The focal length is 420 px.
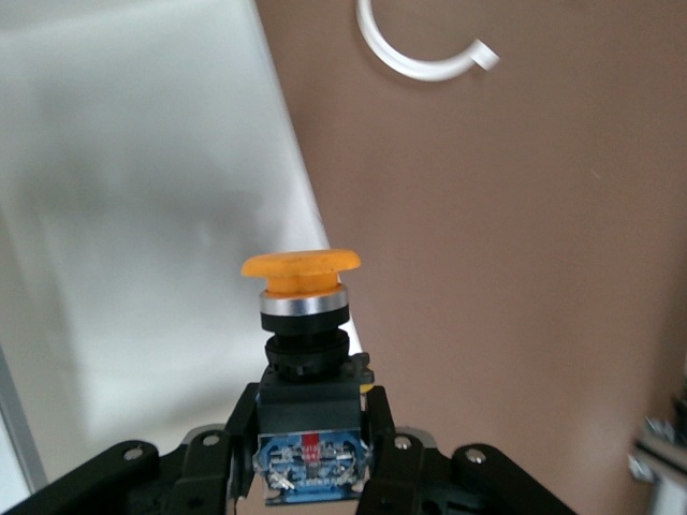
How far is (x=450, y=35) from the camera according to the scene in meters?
0.488

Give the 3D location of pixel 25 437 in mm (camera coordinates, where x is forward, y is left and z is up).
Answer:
(190, 148, -82)

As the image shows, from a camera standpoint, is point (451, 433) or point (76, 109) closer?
point (76, 109)

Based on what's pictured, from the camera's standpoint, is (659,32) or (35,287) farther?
(659,32)

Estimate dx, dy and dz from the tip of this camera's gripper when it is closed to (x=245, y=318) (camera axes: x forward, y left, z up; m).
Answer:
(0.096, 0.052, 0.023)

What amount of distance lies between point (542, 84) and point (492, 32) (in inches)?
3.46

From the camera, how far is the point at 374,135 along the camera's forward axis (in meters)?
0.479

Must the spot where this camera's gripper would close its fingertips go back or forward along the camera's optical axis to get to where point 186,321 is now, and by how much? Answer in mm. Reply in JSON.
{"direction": "forward", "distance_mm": 91}

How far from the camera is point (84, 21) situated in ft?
0.797

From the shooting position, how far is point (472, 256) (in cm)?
49.9

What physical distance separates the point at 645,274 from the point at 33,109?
64.8 cm

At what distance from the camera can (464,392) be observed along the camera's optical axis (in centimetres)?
50.3

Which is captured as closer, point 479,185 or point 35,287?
point 35,287

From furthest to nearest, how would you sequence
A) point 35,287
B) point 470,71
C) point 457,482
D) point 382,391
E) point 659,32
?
point 659,32, point 470,71, point 35,287, point 382,391, point 457,482

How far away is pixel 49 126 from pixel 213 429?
221mm

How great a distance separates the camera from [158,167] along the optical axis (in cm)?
25.0

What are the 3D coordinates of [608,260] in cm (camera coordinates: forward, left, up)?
(52.4, -33.3, -0.1)

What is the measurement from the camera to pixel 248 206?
0.257 metres

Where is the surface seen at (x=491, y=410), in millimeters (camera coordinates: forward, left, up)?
(508, -178, -186)

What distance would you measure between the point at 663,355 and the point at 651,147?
0.890 ft

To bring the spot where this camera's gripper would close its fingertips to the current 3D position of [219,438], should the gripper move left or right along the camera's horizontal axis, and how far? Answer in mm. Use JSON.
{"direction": "left", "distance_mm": 26}

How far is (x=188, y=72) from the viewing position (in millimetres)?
252

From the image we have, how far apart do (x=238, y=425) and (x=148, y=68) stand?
0.732 ft

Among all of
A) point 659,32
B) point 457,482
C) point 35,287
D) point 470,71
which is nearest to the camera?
point 457,482

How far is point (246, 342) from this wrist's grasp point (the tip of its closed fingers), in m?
0.110

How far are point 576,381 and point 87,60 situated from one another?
1.946 ft

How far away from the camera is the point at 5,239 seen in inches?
9.41
